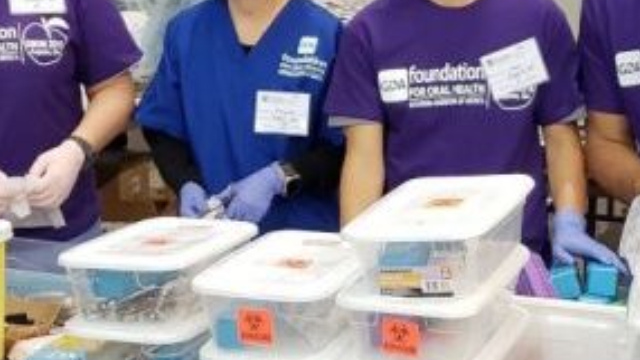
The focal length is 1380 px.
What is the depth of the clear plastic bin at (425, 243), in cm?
170.4
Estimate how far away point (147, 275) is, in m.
1.867
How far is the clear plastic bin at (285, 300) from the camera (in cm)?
177.1
